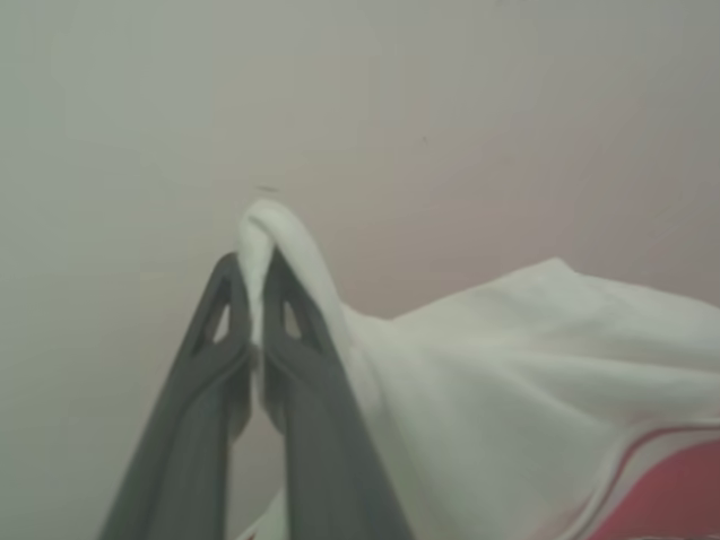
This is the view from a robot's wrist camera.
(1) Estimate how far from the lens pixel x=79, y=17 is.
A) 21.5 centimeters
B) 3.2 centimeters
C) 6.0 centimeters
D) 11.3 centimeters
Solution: A)
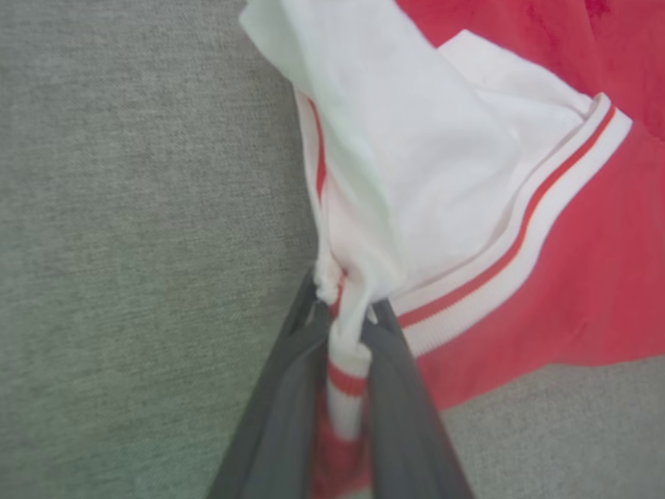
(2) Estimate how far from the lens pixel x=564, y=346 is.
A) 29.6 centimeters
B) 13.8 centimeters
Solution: B)
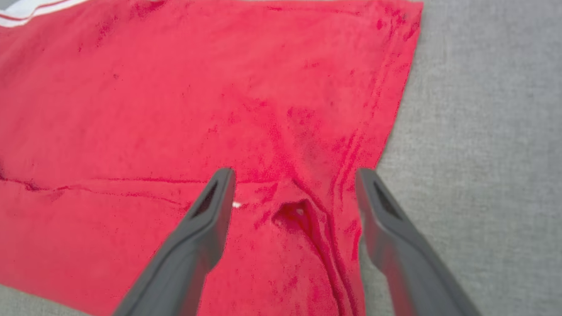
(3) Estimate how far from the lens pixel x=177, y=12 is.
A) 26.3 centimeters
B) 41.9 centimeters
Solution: A)
